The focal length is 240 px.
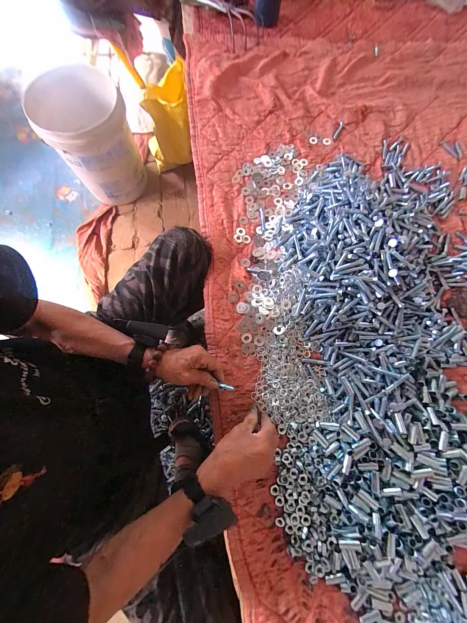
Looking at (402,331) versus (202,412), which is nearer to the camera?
(402,331)

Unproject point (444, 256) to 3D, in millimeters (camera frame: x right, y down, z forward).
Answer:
(466, -122, 540)

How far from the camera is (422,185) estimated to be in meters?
0.59

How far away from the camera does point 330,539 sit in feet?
1.35

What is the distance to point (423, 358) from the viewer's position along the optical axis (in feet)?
1.55

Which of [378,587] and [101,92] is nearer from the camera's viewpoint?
[378,587]

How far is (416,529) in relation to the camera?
1.325 feet

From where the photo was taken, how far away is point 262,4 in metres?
0.61

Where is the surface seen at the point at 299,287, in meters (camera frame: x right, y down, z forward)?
(0.136, -0.049, 0.499)

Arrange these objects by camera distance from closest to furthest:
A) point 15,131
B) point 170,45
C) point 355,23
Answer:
point 355,23 → point 170,45 → point 15,131

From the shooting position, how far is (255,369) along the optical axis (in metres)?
0.49

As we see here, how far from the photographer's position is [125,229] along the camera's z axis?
999mm

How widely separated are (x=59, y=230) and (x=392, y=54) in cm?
122.1

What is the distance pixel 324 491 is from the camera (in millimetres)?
430

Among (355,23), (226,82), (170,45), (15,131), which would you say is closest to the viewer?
(226,82)

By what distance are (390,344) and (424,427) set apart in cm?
14.8

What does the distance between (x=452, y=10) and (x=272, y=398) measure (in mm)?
1225

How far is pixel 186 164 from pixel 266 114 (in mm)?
487

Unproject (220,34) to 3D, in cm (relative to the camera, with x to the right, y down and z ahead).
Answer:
(-3.2, -69.4, 61.2)

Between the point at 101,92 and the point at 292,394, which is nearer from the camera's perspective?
the point at 292,394

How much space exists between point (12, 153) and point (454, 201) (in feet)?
4.94

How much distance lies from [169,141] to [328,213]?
737mm

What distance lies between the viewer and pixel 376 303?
46.2 centimetres
